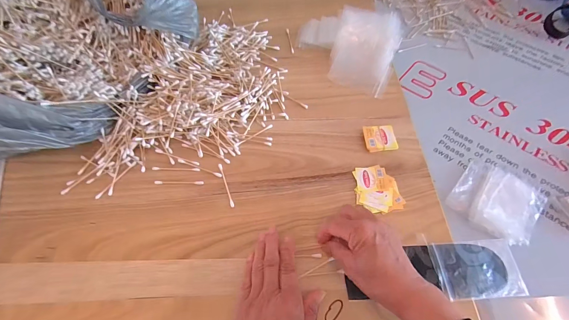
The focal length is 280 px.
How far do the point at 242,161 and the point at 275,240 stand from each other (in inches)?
5.28

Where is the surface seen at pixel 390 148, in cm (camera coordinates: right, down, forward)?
(16.1, -1.7, 42.3)

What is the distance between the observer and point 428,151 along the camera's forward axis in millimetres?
494

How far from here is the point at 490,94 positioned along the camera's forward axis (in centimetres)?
54.3

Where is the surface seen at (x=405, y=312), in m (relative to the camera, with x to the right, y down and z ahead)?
(0.112, 0.141, 0.257)

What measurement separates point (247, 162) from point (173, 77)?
0.188 m

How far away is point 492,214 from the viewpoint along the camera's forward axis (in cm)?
41.3

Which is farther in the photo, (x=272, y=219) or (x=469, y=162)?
(x=469, y=162)

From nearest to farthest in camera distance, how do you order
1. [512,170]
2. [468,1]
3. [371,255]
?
[371,255], [512,170], [468,1]

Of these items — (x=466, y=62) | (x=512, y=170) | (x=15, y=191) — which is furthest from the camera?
(x=466, y=62)

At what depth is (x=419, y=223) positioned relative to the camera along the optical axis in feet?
1.212

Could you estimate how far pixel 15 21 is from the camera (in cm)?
40.0

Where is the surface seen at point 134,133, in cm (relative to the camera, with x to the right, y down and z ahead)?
(-23.2, -4.1, 42.9)

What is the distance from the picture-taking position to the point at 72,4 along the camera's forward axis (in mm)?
432

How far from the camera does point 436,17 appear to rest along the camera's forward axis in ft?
2.134

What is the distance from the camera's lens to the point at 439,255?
0.347 meters

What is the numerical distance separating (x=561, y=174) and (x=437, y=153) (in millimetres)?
195

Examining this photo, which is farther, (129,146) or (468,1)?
(468,1)

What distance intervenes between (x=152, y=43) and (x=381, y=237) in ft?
1.467

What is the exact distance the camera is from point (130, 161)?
0.415m

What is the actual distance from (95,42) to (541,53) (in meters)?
0.860

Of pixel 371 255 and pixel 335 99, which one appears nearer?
pixel 371 255

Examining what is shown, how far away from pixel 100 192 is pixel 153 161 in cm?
8.2
